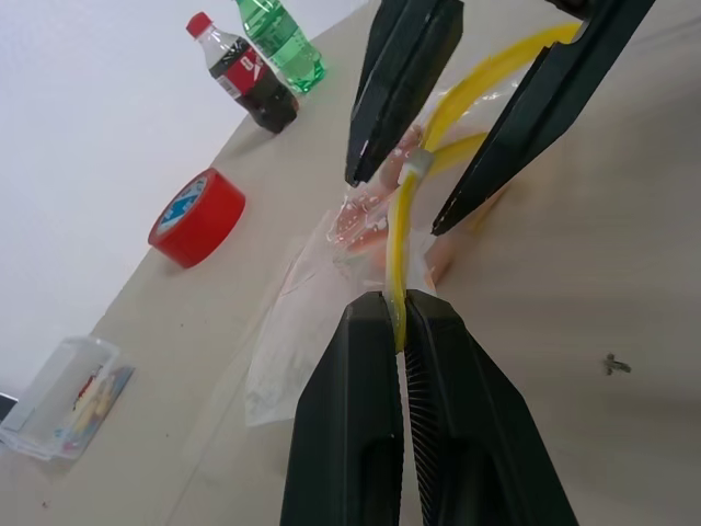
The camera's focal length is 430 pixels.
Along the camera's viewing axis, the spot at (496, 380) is 6.8 centimetres out.
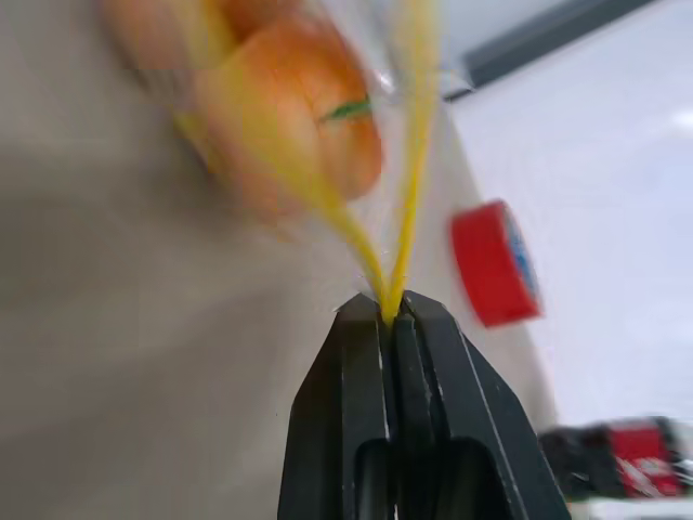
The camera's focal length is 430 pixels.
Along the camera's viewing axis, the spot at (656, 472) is 29.8 centimetres out.
